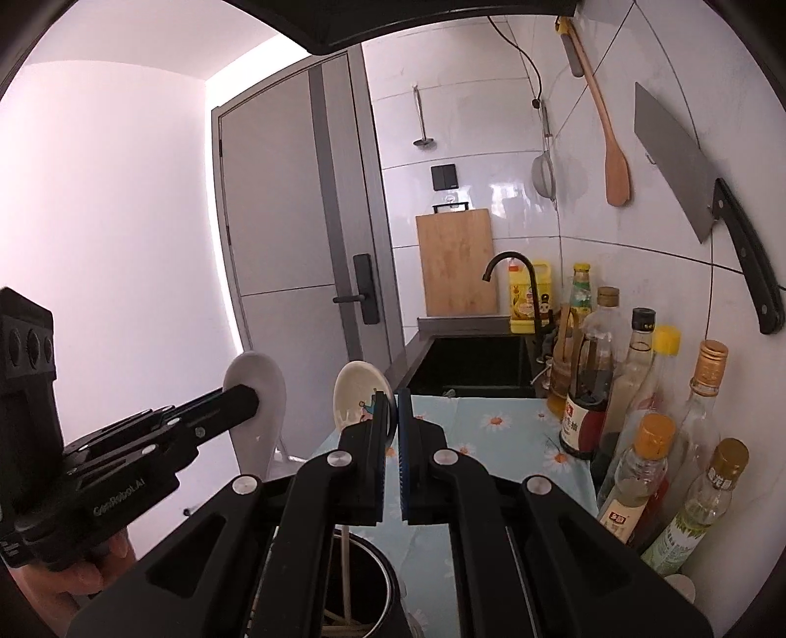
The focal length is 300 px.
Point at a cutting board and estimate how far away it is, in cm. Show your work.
Location: (457, 249)
Endpoints: (452, 212), (462, 315)
Size in pixels = √((462 − 452)² + (315 − 212)²) = 103 px
Real size ≈ 36.2 cm
Distance from the camera = focal length × real size / size in pixels = 300 × 36.2 / 103 = 105.4 cm
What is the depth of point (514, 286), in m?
0.929
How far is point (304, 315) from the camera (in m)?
1.342
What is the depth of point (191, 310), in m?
1.282
